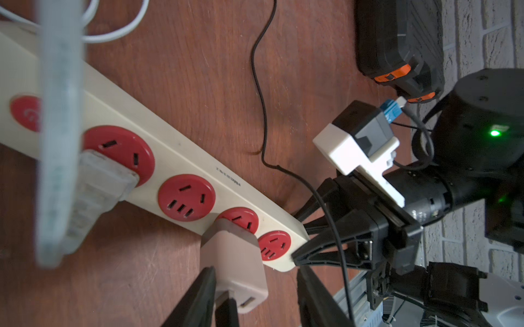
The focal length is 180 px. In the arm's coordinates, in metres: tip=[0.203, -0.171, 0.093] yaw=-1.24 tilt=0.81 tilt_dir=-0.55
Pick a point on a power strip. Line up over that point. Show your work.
Power strip: at (112, 108)
Going straight down, the gripper lands at: (240, 258)
Error right in the picture ≈ -0.060 m
Error up in the picture ≈ 0.078 m
Picture right, in the arm's axes = (cos(yaw), sin(yaw)) = (cos(-1.24), sin(-1.24)) = (0.325, -0.946)
Picture up, in the arm's axes = (-sin(yaw), cos(yaw)) = (0.946, 0.325)
Move = error right * picture right + error up * picture up = -0.060 * (0.325, -0.946) + 0.078 * (0.946, 0.325) = (0.054, 0.082) m
New position = tip + move = (0.203, -0.171) + (0.054, 0.082) = (0.257, -0.089) m
Length of the move = sqrt(0.054^2 + 0.082^2) = 0.098 m
Already lined up (within 0.02 m)? 0.098 >= 0.02, so no
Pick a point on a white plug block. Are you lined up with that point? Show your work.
White plug block: at (335, 143)
Going straight down, the gripper lands at: (240, 258)
Error right in the picture ≈ 0.079 m
Error up in the picture ≈ 0.068 m
Picture right, in the arm's axes = (cos(yaw), sin(yaw)) = (cos(-1.24), sin(-1.24)) = (0.325, -0.946)
Picture up, in the arm's axes = (-sin(yaw), cos(yaw)) = (0.946, 0.325)
Move = error right * picture right + error up * picture up = 0.079 * (0.325, -0.946) + 0.068 * (0.946, 0.325) = (0.090, -0.053) m
New position = tip + move = (0.203, -0.171) + (0.090, -0.053) = (0.293, -0.224) m
Length of the move = sqrt(0.090^2 + (-0.053)^2) = 0.104 m
Lined up (within 0.02 m)? 0.104 >= 0.02, so no
